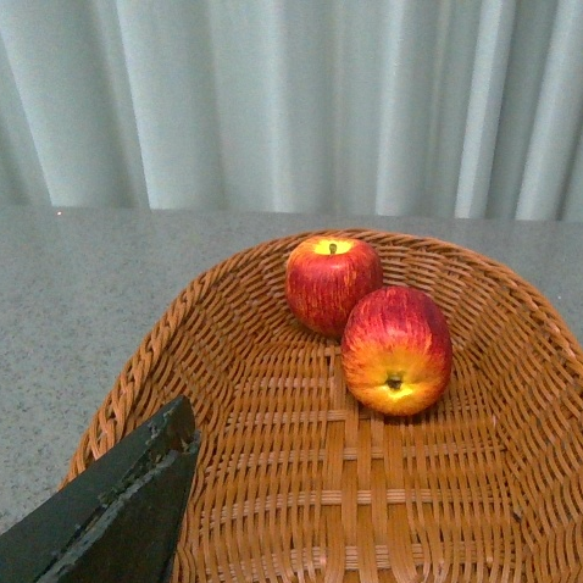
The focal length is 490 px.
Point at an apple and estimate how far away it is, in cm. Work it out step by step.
Location: (397, 344)
Edge pixels: (396, 286), (396, 415)
Apparent size = 415 - 286 = 129 px
True size: about 7.4 cm
Depth = focal length * true size / apparent size = 490 * 7.4 / 129 = 28.1 cm
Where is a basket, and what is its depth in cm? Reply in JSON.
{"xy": [481, 488], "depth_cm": 24.8}
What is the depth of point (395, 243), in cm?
38.7
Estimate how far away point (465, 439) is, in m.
0.277
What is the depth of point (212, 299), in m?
0.322
